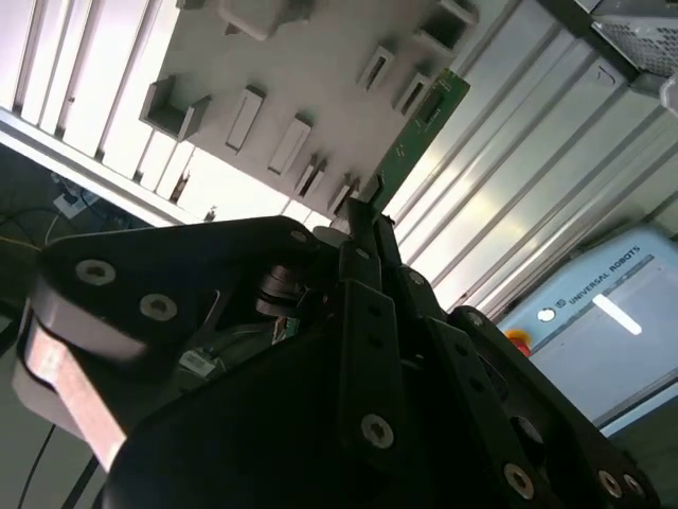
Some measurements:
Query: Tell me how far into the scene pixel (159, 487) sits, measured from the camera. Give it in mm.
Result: 52 mm
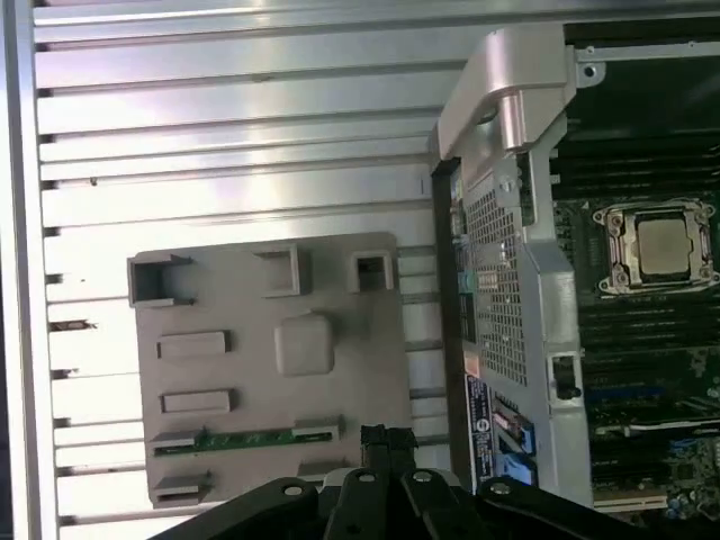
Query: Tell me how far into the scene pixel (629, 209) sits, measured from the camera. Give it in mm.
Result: 359 mm
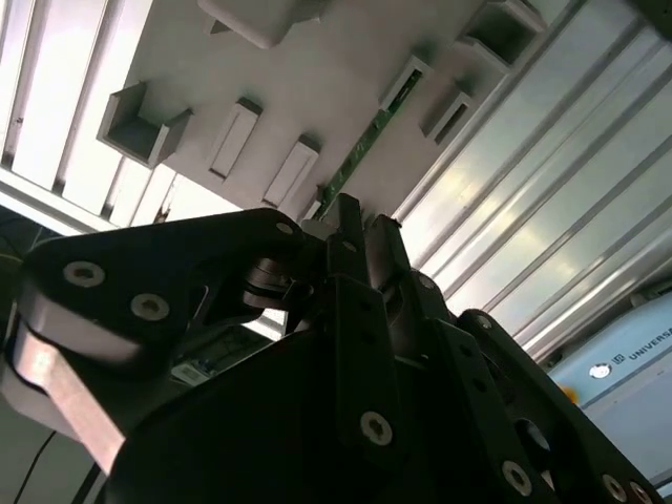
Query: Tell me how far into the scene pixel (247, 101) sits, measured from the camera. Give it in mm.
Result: 277 mm
